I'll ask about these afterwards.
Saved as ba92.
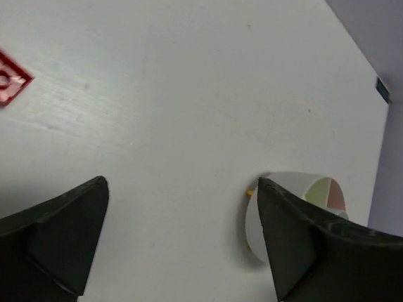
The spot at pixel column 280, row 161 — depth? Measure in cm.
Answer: 47.5 centimetres
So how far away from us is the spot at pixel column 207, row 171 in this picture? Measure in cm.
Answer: 37.2 centimetres
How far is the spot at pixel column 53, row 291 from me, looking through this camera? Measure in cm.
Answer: 9.0 centimetres
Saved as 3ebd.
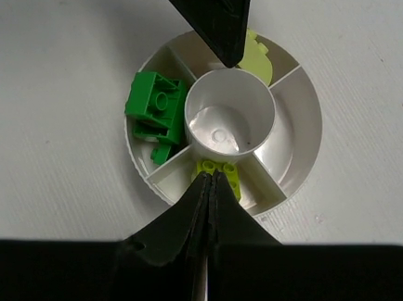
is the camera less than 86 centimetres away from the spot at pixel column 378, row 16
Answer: Yep
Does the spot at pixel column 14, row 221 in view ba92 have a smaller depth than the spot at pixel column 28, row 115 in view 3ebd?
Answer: Yep
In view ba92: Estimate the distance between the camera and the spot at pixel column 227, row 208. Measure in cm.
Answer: 40.0 centimetres
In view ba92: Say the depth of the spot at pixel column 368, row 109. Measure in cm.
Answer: 70.5 centimetres
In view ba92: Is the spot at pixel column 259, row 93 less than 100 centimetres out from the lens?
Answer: Yep
